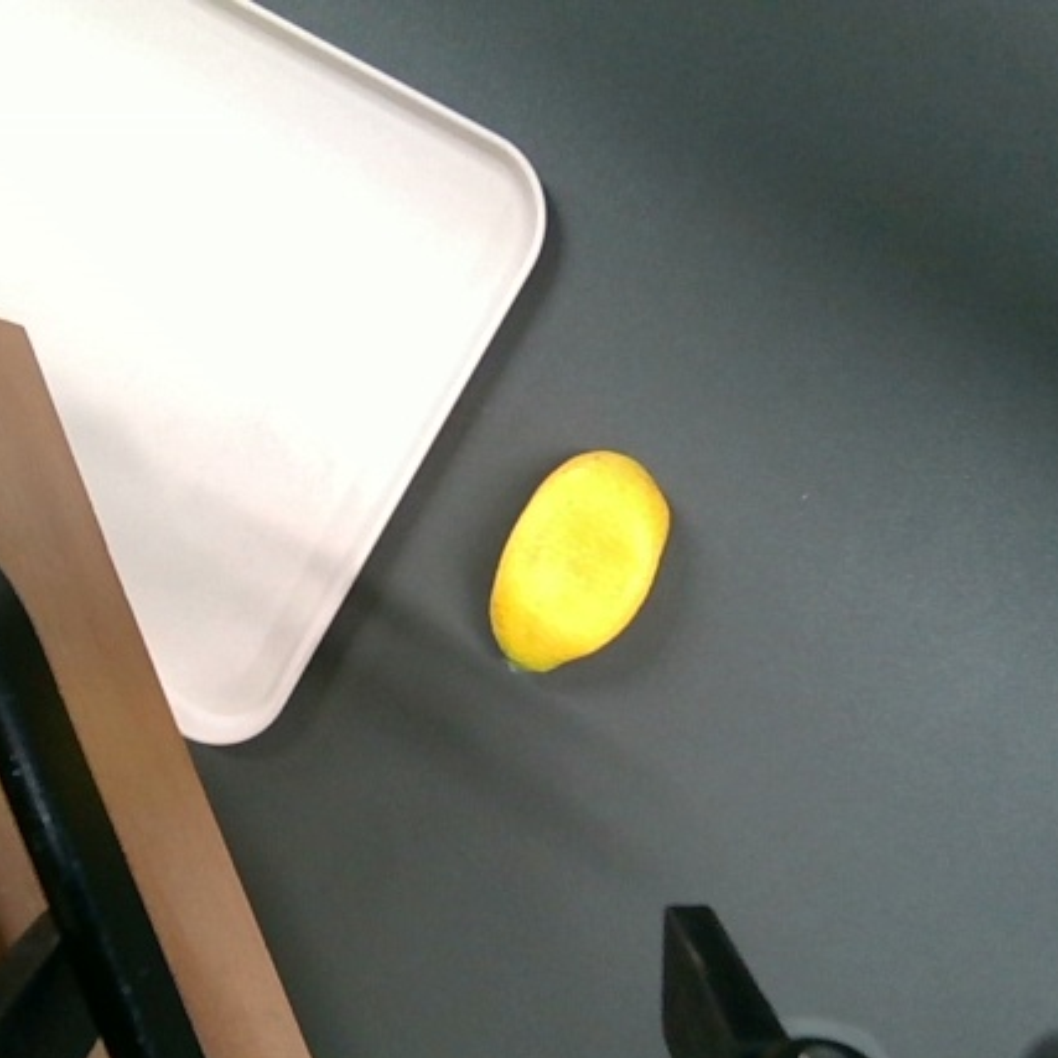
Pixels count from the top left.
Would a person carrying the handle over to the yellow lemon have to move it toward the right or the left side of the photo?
right
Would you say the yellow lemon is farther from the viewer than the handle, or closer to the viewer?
farther
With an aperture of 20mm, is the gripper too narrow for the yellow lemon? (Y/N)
Y
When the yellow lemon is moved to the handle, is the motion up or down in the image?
down
